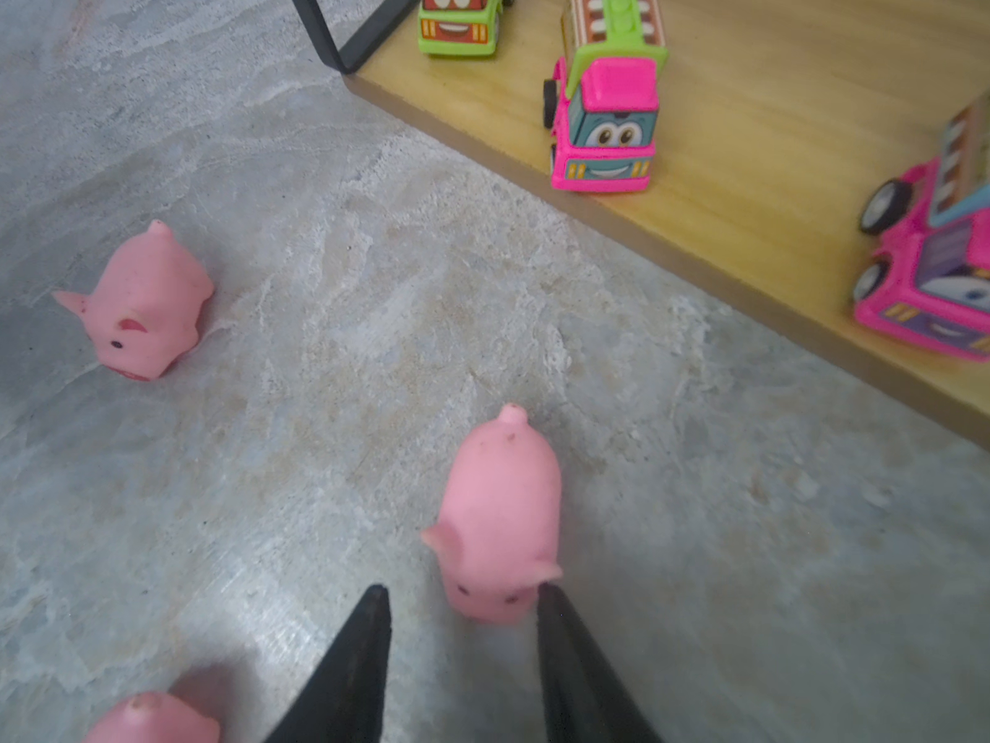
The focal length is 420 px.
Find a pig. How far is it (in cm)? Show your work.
Position in the image: (492, 537)
Edge pixels: (439, 513), (559, 513)
Span in the image = 559 - 439 = 120 px
Real span ≈ 2.9 cm
Distance from the camera = focal length * real span / span in the image = 420 * 2.9 / 120 = 10.2 cm
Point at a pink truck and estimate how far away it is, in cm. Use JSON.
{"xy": [942, 300], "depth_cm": 9.4}
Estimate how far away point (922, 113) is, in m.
0.126
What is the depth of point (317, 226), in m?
0.164
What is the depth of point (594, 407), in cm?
12.7
